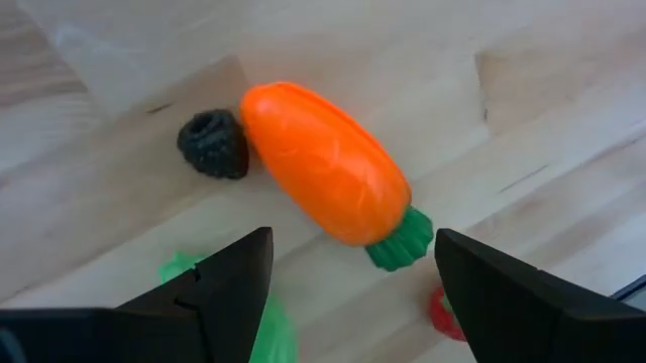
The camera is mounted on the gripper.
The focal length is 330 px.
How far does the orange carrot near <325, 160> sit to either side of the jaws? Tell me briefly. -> It's 0.4 inches to the left.
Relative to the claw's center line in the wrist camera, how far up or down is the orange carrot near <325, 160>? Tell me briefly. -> Go 1.0 inches up.
